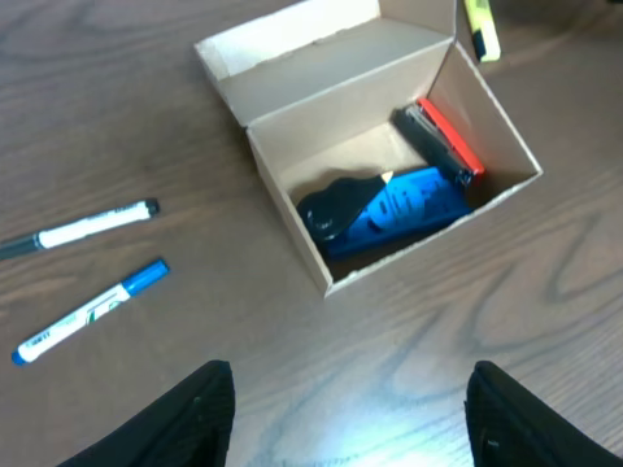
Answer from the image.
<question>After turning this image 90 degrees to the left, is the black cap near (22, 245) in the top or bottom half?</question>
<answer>bottom</answer>
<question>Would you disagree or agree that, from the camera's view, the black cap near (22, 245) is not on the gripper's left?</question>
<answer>disagree</answer>
